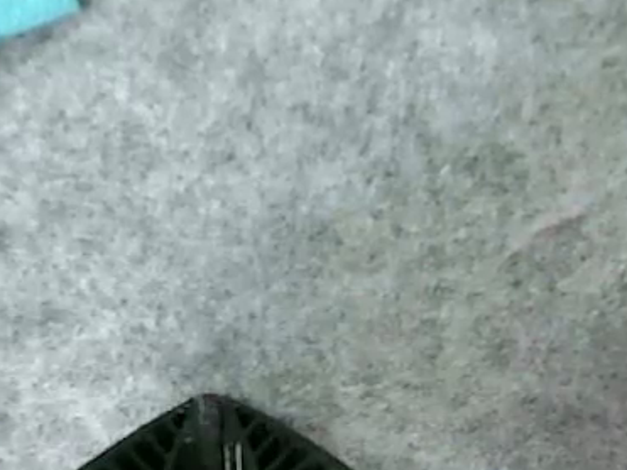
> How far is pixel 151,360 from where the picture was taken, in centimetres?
11.8
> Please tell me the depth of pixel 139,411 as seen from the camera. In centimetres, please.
11.9
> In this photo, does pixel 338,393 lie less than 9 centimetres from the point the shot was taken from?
no
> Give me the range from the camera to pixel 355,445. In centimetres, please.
12.3
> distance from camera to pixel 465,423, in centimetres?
12.4
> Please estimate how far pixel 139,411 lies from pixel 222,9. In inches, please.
2.5
